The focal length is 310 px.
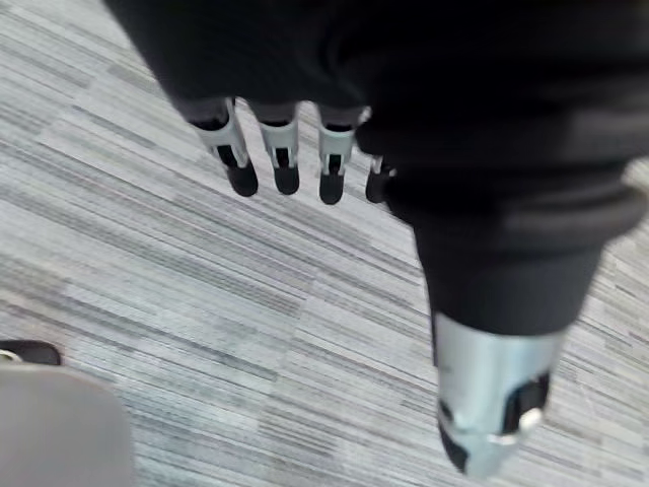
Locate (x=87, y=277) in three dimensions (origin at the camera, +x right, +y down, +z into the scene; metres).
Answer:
(-0.403, 0.039, 0.503)

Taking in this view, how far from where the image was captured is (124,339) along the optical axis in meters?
0.495

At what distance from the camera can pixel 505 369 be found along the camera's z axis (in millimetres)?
125

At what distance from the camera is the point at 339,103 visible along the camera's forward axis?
0.095 metres

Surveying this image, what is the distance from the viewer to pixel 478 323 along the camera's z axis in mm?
122

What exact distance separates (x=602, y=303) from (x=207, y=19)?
1.202 metres

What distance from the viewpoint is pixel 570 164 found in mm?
88

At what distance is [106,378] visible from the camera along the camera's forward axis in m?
0.474

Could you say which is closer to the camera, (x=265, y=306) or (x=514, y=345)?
(x=514, y=345)

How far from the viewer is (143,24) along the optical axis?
7.0 cm

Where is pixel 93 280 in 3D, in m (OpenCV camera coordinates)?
(-0.394, 0.044, 0.504)

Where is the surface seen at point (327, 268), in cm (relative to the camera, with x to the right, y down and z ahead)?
(-1.2, 3.1, 64.5)

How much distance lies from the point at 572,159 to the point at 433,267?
0.185 feet

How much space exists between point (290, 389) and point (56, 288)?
1.361 ft

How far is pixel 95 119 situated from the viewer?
580mm

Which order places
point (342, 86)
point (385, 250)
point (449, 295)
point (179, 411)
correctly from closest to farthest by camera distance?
1. point (342, 86)
2. point (449, 295)
3. point (179, 411)
4. point (385, 250)

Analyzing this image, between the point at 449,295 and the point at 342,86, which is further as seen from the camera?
the point at 449,295

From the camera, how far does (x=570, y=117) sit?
3.29 inches

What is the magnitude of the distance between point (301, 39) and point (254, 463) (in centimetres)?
59.8

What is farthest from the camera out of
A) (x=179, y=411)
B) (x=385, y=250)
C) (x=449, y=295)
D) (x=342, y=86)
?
(x=385, y=250)

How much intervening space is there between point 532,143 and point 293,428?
57.6 cm

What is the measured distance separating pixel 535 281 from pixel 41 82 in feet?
2.767

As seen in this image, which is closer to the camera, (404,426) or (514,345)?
(514,345)
